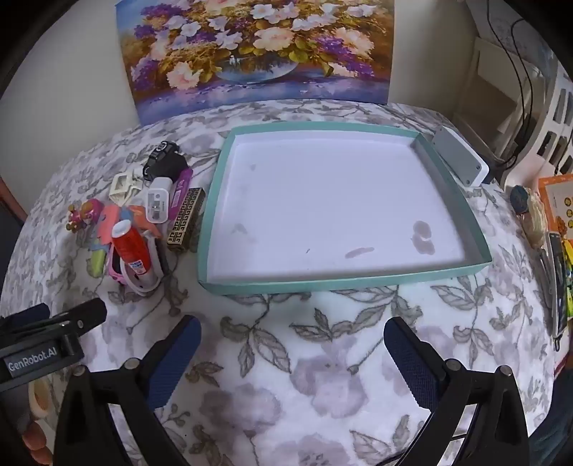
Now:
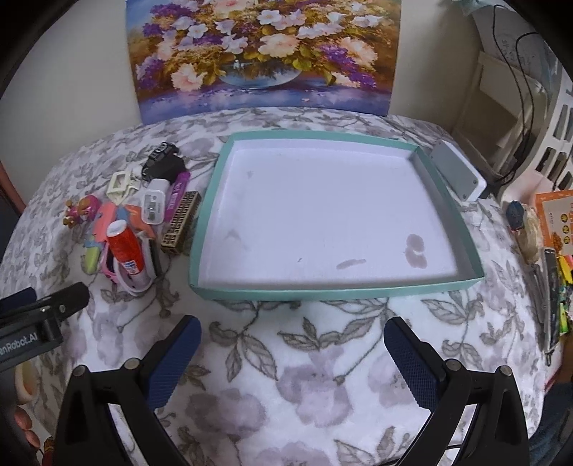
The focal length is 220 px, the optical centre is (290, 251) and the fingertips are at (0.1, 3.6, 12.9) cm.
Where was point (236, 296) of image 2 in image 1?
[246, 290]
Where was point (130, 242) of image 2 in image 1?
[136, 242]
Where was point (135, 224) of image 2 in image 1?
[140, 224]
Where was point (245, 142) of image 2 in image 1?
[246, 136]
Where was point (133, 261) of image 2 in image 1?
[139, 261]
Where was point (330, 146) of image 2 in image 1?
[331, 136]
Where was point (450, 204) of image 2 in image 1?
[455, 190]
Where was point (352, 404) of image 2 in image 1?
[367, 394]
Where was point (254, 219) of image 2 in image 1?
[260, 212]
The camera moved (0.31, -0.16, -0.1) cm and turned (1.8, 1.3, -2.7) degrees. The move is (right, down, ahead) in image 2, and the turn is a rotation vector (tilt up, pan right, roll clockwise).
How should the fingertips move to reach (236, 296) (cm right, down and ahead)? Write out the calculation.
Same point in image 1: (246, 290)
Lens distortion: small
Corrected for the turn = (246, 290) rotated by (-1.8, -1.3, 2.7) degrees = (239, 295)
Parallax in x = 239 - 236 = 3 px, too small to triangulate
Depth by eye ≈ 17.2 cm
Right of the camera ≈ -4.4 cm
Down from the camera ≈ 3.6 cm
Offset = (right, down, depth) - fingertips = (-4.4, 3.6, 17.2) - (0.1, 3.6, 12.9) = (-4.5, 0.0, 4.3) cm
If I closed now, would that point be between the fingertips? no
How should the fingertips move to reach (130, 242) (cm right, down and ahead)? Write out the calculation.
Same point in image 1: (136, 242)
Lens distortion: too large to triangulate
Depth by eye ≈ 15.3 cm
Right of the camera ≈ -13.9 cm
Down from the camera ≈ -0.8 cm
Offset = (right, down, depth) - fingertips = (-13.9, -0.8, 15.3) - (0.1, 3.6, 12.9) = (-14.0, -4.4, 2.4) cm
If I closed now, would that point be between the fingertips? no
